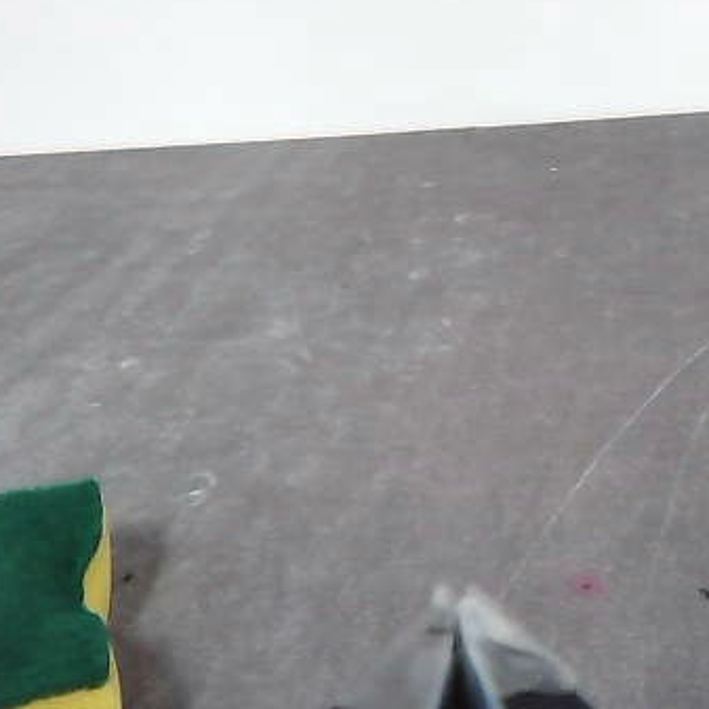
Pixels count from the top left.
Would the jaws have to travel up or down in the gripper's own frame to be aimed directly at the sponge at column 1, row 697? Down
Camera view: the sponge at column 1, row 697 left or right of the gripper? Left
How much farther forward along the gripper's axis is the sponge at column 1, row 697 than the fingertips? Approx. 88 millimeters
